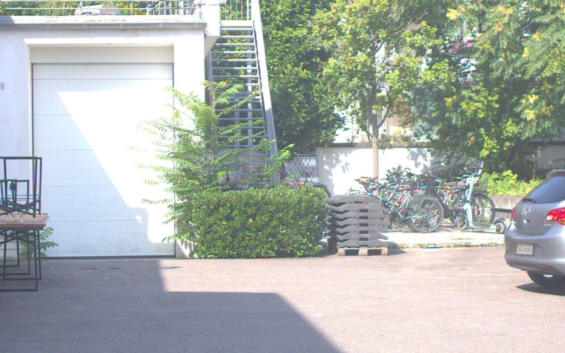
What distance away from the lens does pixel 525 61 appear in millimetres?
30951

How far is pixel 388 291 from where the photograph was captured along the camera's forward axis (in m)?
17.3

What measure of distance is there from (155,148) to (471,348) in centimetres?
1355

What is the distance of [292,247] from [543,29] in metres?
12.2

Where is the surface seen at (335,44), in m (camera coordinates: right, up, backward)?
(1.30, 3.25, -35.66)

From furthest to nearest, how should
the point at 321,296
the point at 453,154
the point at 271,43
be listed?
the point at 271,43, the point at 453,154, the point at 321,296

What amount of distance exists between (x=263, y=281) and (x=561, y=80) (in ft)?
53.5

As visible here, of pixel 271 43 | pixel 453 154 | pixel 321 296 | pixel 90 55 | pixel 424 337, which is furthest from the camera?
pixel 271 43

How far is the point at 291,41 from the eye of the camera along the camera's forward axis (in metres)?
35.6

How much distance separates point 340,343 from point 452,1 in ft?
65.7

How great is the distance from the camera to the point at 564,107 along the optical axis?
102 feet

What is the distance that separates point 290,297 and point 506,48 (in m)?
15.9

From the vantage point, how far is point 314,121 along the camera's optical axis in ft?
115

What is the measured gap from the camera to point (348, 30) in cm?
3091

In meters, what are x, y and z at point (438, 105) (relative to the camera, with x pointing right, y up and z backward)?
(3.97, 1.79, -36.75)

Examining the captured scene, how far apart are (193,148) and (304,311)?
9.61 meters

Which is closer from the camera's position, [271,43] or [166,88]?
[166,88]

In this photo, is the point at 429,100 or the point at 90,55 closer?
the point at 90,55

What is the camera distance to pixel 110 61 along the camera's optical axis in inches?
980

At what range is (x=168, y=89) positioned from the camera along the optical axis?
25072 millimetres

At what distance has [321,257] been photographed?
22824mm

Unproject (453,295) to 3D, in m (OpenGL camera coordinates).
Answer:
(1.99, -1.37, -16.71)

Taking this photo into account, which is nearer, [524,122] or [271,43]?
[524,122]
